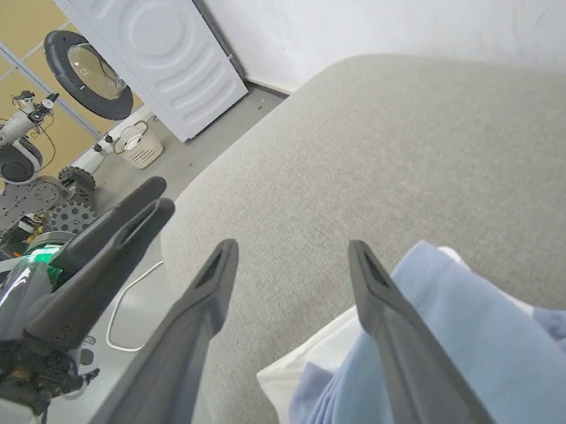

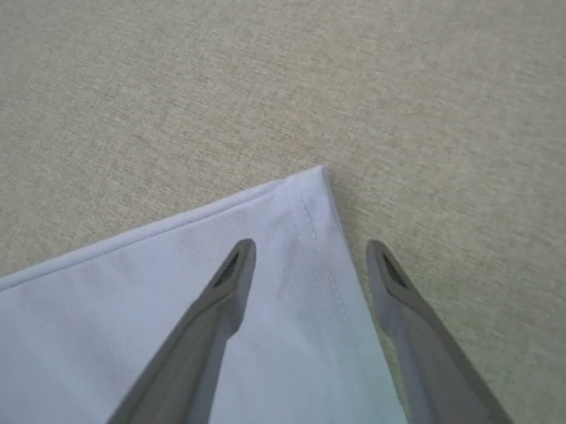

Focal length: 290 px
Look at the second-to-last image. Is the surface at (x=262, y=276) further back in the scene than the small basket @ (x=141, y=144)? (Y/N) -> N
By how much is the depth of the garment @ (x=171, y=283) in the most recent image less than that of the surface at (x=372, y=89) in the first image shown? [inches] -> 8.8 inches
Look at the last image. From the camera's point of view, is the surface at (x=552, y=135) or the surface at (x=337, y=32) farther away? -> the surface at (x=337, y=32)
